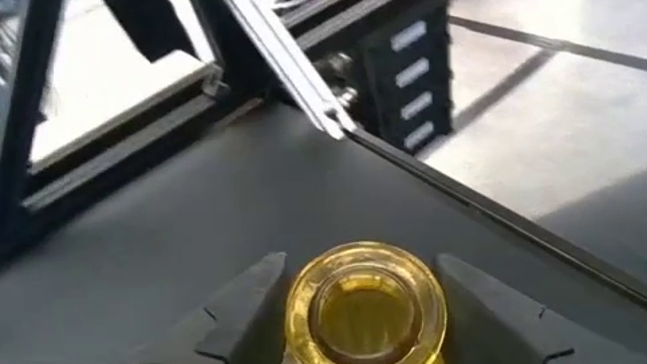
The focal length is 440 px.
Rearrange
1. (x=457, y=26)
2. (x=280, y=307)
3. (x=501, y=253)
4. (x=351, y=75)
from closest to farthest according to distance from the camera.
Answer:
(x=280, y=307) → (x=501, y=253) → (x=351, y=75) → (x=457, y=26)

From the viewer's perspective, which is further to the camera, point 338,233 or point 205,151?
point 205,151

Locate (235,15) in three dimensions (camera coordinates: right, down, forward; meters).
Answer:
(-0.066, -0.124, 0.329)

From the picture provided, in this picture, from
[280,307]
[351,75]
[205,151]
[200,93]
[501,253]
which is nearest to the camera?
[280,307]

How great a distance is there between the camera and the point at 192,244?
0.873 ft

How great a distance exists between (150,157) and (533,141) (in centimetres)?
144.8

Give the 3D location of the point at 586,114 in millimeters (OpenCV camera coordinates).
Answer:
(928, -238, 1532)

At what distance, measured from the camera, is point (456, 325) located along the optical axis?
0.281 ft

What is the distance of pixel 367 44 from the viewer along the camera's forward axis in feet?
1.410

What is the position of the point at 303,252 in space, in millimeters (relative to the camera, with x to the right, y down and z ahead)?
(-11, 39, 242)

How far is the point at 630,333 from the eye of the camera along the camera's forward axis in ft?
0.560

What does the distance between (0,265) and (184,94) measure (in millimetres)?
187

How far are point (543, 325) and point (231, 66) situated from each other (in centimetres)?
32.9

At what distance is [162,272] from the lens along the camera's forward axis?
0.255m

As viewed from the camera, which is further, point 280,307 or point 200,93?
point 200,93

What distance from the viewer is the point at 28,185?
1.046 ft

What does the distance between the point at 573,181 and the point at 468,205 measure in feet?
4.252

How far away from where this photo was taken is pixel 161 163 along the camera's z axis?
0.337 meters

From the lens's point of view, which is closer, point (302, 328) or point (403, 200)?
point (302, 328)

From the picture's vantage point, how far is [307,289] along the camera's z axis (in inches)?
3.85

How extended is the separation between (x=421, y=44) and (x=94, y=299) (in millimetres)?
386

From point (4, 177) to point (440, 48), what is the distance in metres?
0.420

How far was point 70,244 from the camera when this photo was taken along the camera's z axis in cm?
29.3
